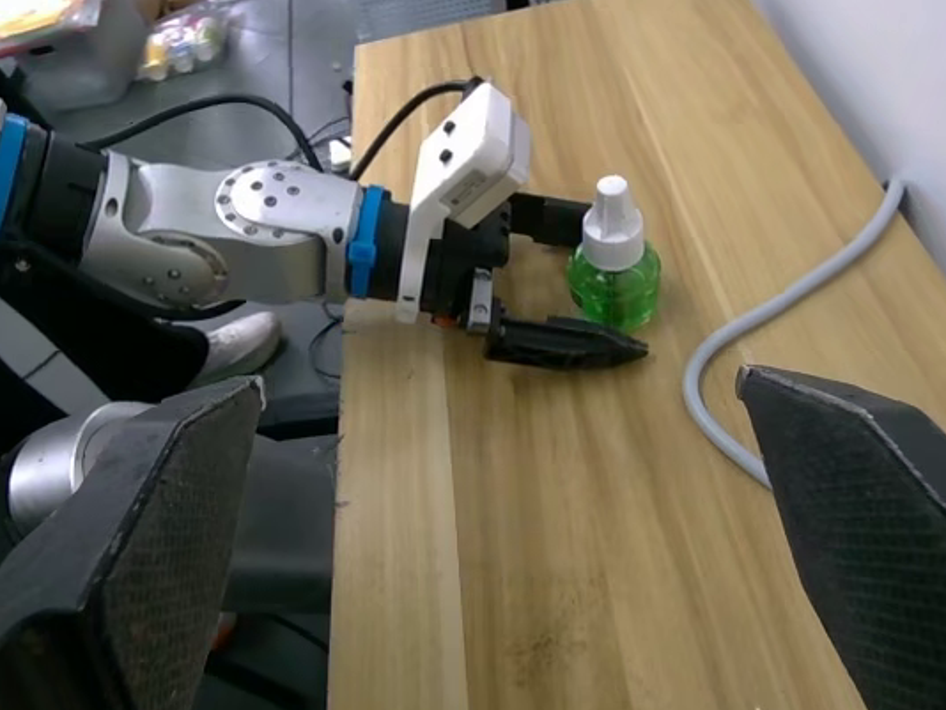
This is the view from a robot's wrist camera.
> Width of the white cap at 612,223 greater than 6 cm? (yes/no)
No
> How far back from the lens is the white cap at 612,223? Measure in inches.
Around 13.6 in.
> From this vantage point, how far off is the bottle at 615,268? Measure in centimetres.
35.6 cm from the camera.
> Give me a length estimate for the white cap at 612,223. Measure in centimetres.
Roughly 4.8 cm at its longest.
